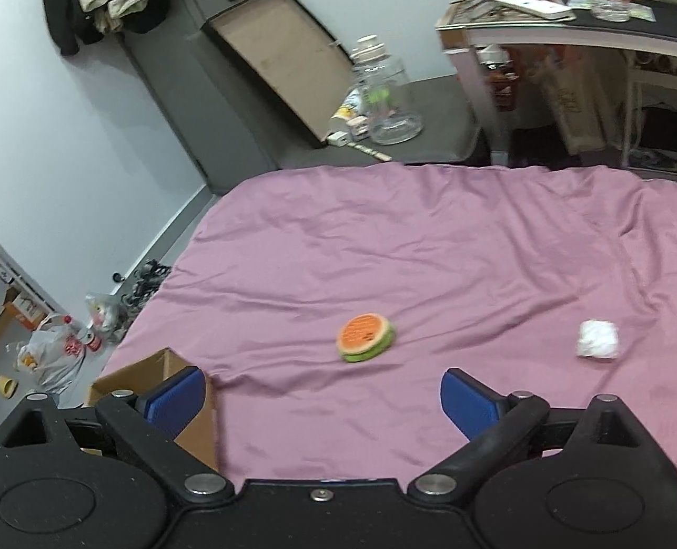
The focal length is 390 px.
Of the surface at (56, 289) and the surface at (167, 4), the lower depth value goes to the surface at (167, 4).
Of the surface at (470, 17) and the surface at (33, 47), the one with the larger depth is the surface at (33, 47).
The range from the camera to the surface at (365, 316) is 17 inches.
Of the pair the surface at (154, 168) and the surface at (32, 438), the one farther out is the surface at (154, 168).
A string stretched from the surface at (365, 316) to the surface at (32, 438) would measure 15 inches.
